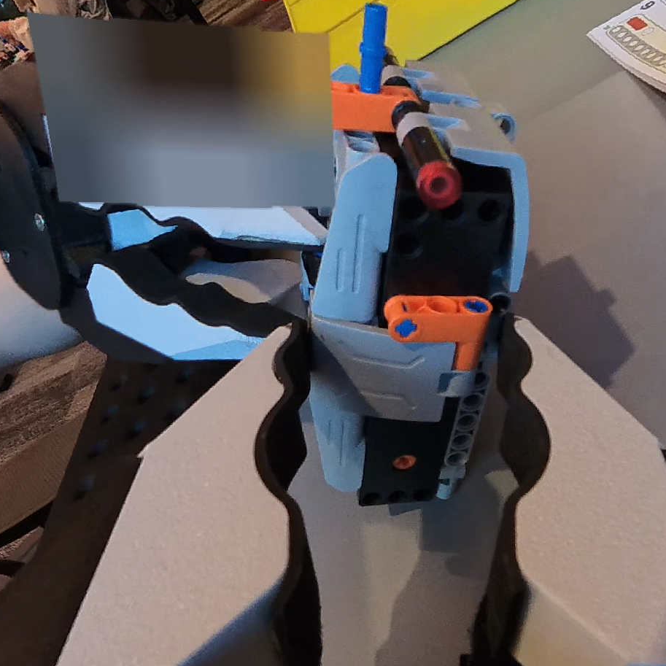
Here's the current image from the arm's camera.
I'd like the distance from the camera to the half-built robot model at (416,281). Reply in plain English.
From the lens, the half-built robot model at (416,281) is about 0.13 m away.
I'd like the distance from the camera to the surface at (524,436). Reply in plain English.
From the lens, the surface at (524,436) is about 0.10 m away.
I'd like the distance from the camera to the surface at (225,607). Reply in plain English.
From the lens, the surface at (225,607) is about 0.07 m away.
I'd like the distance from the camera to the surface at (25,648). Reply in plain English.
From the lens, the surface at (25,648) is about 0.07 m away.
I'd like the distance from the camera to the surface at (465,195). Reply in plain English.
From the lens, the surface at (465,195) is about 0.12 m away.
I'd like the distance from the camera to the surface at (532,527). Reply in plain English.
From the lens, the surface at (532,527) is about 0.07 m away.
